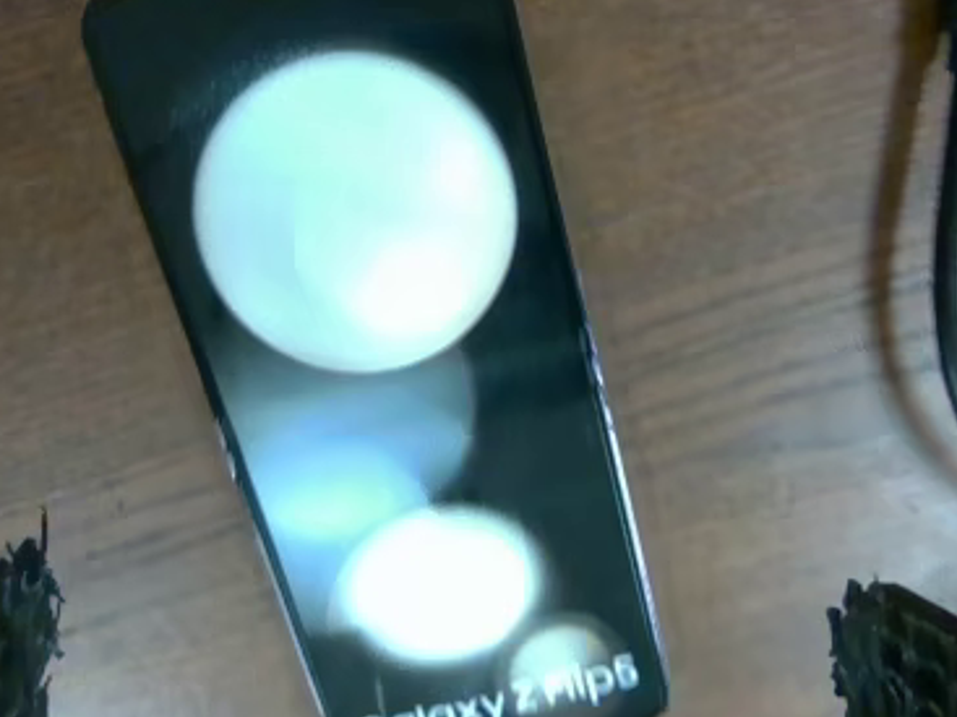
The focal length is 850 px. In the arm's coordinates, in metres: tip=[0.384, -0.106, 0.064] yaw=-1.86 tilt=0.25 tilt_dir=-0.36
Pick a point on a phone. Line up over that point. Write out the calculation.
Phone: pixel (371, 348)
Spot straight below the gripper: (452, 432)
Gap right in the image ≈ -0.015 m
Gap up in the image ≈ 0.016 m
Image right, in the arm's axes = (cos(yaw), sin(yaw)) = (cos(-1.86), sin(-1.86)) = (-0.285, -0.958)
Image up, in the arm's axes = (-sin(yaw), cos(yaw)) = (0.958, -0.285)
Move = gap right × image right + gap up × image up = -0.015 × (-0.285, -0.958) + 0.016 × (0.958, -0.285) = (0.020, 0.010) m
Target = tip + move = (0.384, -0.106) + (0.020, 0.010) = (0.404, -0.096) m
Distance to move = √(0.020² + 0.010²) = 0.022 m
Lined up before moving (within 0.02 m)? 0.022 ≥ 0.02, so no
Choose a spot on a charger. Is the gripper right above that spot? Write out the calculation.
Charger: pixel (955, 342)
Spot straight below the gripper: (452, 432)
Gap right in the image ≈ 0.093 m
Gap up in the image ≈ 0.018 m
Image right, in the arm's axes = (cos(yaw), sin(yaw)) = (cos(-1.86), sin(-1.86)) = (-0.285, -0.958)
Image up, in the arm's axes = (-sin(yaw), cos(yaw)) = (0.958, -0.285)
Move = gap right × image right + gap up × image up = 0.093 × (-0.285, -0.958) + 0.018 × (0.958, -0.285) = (-0.009, -0.094) m
Target = tip + move = (0.384, -0.106) + (-0.009, -0.094) = (0.375, -0.200) m
Distance to move = √((-0.009)² + (-0.094)²) = 0.094 m
Lined up (within 0.02 m)? 0.094 ≥ 0.02, so no
